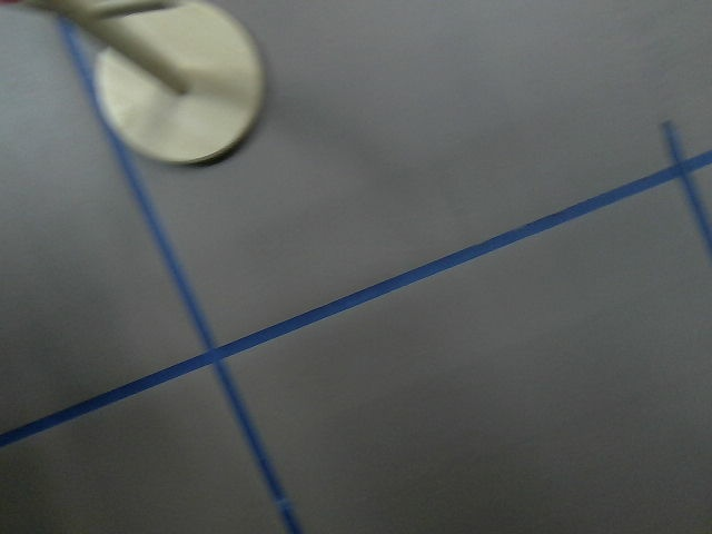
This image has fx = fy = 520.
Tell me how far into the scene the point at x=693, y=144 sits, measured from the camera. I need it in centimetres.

39.3 centimetres

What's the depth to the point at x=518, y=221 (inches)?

15.8 inches

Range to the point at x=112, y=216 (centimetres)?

41.1 centimetres

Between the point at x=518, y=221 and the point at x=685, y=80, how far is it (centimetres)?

16.4 centimetres

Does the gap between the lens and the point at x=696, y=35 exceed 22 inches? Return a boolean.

False

